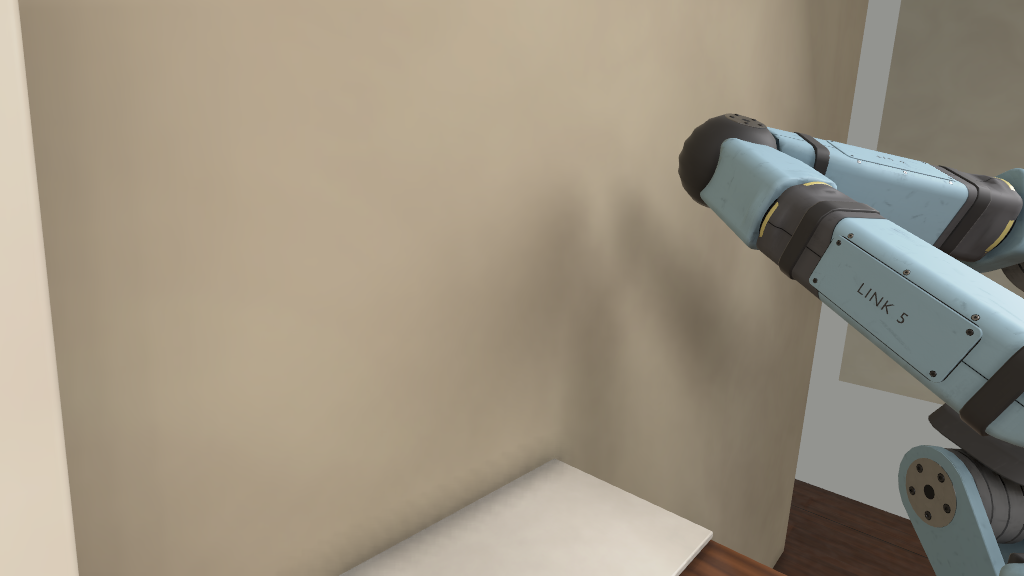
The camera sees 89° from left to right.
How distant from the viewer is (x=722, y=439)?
1186mm

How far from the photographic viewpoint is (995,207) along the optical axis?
546 mm

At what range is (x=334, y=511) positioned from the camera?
44.5cm

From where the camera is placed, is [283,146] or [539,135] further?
[539,135]

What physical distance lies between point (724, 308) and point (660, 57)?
0.546 meters

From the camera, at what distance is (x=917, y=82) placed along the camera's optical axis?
11.126 feet

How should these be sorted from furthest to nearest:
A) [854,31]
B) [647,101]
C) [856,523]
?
1. [856,523]
2. [854,31]
3. [647,101]

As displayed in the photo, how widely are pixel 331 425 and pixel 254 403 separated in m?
0.070

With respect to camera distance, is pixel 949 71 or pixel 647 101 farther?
pixel 949 71

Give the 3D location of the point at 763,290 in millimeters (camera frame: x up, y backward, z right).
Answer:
(-6, -1243, 598)

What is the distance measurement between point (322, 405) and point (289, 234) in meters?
0.140

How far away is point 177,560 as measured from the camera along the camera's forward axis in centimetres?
35.8

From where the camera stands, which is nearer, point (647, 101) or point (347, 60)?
point (347, 60)

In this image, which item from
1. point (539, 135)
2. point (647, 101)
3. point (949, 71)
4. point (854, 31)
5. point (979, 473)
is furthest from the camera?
point (949, 71)

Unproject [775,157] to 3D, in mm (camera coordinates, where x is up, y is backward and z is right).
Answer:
(124, -495, 250)

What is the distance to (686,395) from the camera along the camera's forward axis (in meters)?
0.988

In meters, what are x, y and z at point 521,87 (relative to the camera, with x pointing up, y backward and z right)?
(0.205, -0.534, 0.010)

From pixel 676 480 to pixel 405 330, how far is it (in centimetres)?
76.3

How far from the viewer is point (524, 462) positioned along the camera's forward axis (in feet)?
2.091

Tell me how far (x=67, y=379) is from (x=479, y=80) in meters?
0.385

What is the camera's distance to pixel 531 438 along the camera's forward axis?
2.101 ft

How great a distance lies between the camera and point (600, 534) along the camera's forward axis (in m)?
0.534

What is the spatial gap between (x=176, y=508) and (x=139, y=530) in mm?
22
